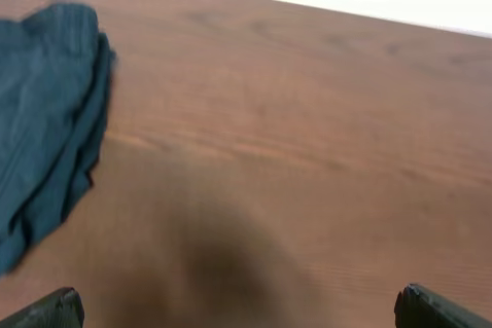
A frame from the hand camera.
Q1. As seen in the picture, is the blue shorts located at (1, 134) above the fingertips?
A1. Yes.

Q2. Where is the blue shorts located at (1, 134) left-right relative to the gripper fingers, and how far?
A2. To line the gripper up with the blue shorts located at (1, 134), it needs to move 16.6 cm left.

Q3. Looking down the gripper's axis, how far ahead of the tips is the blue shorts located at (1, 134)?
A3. In the pointing direction, the distance still to close between the jaws and the blue shorts located at (1, 134) is 15.2 cm.

